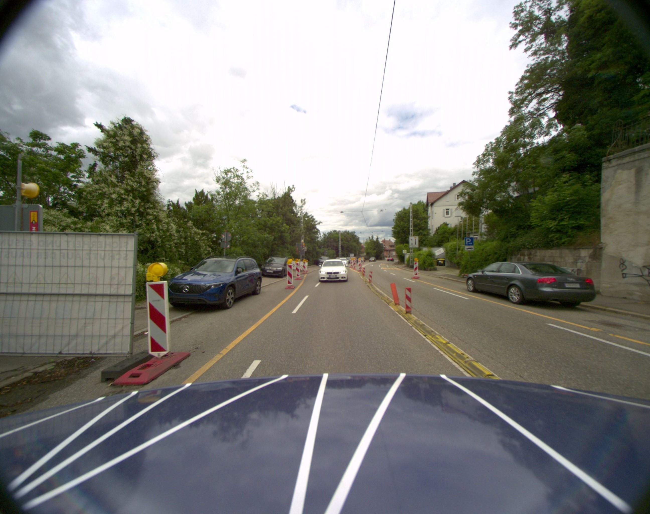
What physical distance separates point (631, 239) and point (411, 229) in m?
42.7

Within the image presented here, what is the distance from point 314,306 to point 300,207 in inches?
1182

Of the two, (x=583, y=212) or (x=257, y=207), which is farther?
(x=257, y=207)

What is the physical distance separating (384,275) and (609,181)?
1421cm

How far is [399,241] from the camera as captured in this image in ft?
168

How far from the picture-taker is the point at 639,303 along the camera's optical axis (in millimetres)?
7089

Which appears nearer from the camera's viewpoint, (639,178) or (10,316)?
(10,316)

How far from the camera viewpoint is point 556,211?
31.2 ft

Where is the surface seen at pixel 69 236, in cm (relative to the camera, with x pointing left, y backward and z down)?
(1035, -921, -91)

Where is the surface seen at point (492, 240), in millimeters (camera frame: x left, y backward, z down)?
(-17373, -23838, -2033)

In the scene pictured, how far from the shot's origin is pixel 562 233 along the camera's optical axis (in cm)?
947

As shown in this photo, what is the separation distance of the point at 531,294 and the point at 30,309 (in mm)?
10991

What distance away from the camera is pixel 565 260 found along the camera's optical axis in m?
9.47

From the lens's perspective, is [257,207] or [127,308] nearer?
[127,308]

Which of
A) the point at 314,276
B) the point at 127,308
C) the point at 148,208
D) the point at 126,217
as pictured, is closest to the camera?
the point at 127,308

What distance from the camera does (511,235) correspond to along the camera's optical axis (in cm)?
1270

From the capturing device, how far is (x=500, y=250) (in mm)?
13338

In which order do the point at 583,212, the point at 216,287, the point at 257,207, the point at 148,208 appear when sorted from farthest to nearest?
the point at 257,207
the point at 148,208
the point at 583,212
the point at 216,287

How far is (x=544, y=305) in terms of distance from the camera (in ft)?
22.2

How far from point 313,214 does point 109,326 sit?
197 feet

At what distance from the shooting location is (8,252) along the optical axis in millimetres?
3276

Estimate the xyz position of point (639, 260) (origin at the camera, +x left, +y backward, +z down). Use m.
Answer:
(-9.73, -7.09, 0.03)

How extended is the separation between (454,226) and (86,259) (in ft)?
201
